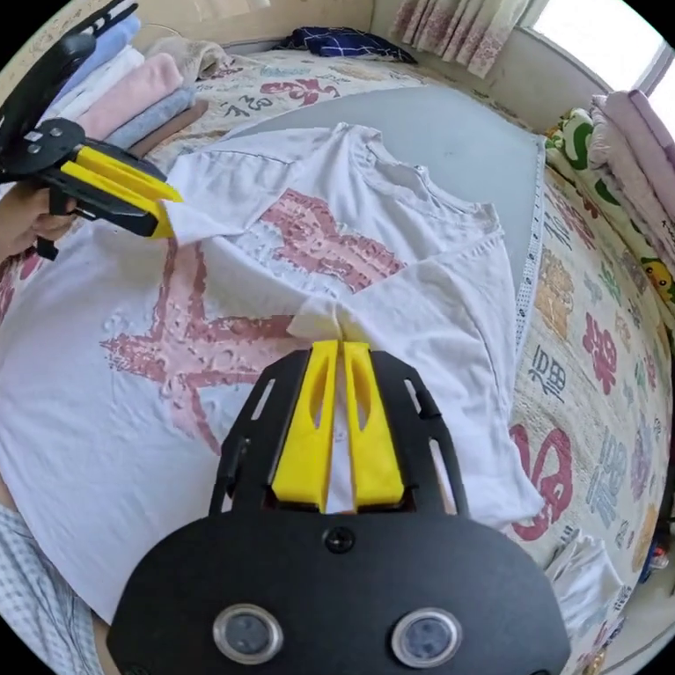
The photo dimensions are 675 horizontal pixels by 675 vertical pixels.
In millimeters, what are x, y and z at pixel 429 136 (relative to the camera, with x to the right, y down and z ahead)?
(208, -458, 440)

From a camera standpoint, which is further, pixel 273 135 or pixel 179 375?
pixel 273 135

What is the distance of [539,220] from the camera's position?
421 mm

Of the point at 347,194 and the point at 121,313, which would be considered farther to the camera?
the point at 347,194

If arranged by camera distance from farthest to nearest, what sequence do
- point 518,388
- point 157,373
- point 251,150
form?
point 251,150
point 518,388
point 157,373

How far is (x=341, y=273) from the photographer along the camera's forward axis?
259 mm

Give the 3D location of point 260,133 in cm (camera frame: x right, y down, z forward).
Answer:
(-13.2, -35.5, 33.9)

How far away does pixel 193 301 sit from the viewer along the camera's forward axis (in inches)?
8.81

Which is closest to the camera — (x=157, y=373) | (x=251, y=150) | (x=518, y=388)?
(x=157, y=373)

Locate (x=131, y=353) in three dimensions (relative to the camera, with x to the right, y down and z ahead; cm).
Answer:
(-20.5, 1.3, 19.7)

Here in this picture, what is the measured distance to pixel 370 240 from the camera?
0.281 meters

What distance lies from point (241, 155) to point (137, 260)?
0.220m

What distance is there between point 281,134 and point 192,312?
0.349 metres

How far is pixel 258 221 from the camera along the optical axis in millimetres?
266

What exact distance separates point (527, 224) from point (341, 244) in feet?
1.384

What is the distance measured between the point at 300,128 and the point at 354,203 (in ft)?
0.726

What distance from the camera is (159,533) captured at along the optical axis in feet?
0.486

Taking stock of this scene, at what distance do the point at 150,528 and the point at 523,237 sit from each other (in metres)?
0.677

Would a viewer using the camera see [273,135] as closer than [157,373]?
No

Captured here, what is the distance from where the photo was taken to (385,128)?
0.413 m

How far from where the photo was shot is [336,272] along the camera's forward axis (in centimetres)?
25.8

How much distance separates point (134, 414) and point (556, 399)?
0.525m

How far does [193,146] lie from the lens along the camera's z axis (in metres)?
0.316
